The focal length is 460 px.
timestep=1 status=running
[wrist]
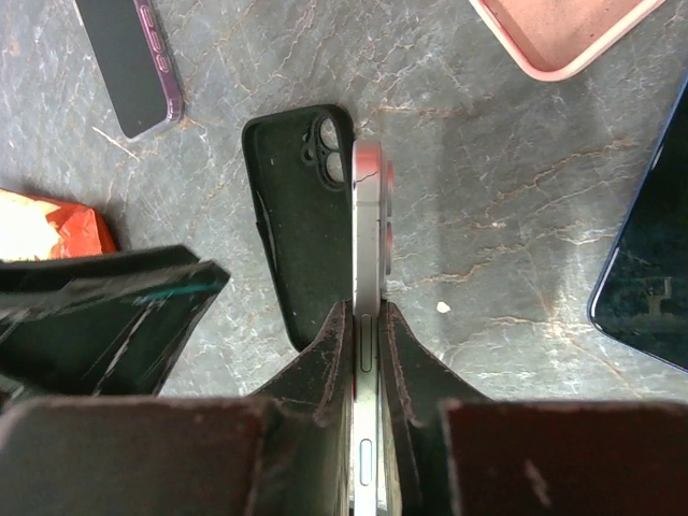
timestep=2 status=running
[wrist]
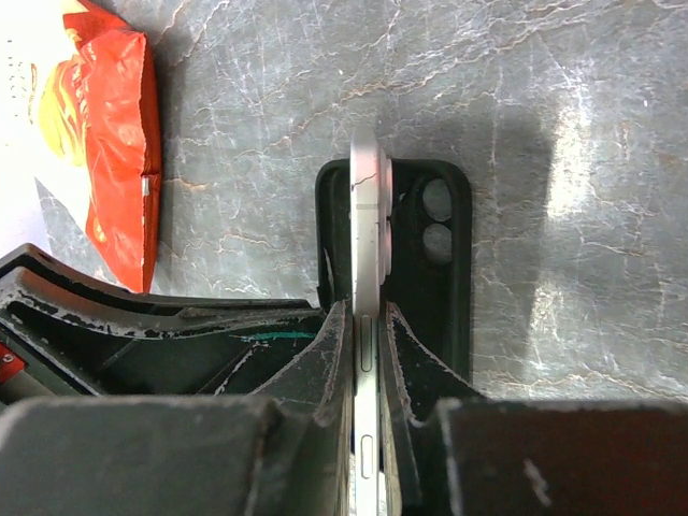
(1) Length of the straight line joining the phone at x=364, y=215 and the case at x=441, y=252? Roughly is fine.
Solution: It's about 0.07 m.
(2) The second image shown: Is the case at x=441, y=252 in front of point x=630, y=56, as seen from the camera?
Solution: nope
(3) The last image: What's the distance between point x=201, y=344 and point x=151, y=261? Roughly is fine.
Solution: My estimate is 0.19 m.
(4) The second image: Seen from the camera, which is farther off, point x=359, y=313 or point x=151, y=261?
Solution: Point x=151, y=261, it's more distant.
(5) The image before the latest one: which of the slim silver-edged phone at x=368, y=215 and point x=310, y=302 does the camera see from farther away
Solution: The more distant is point x=310, y=302.
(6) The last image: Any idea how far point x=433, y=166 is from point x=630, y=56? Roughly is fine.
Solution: ~0.07 m
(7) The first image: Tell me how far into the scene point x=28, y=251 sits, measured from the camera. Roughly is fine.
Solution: Around 0.53 m.
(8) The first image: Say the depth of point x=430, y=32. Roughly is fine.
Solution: Depth: 0.20 m.
